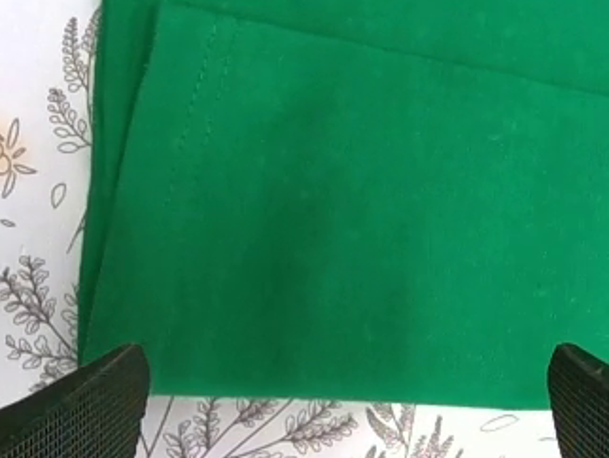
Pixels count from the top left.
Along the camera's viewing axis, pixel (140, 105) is 19cm out.
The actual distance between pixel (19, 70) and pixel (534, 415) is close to 18cm.
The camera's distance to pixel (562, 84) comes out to 22cm.
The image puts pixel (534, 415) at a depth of 23cm.
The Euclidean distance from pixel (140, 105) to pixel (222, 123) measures 2cm.
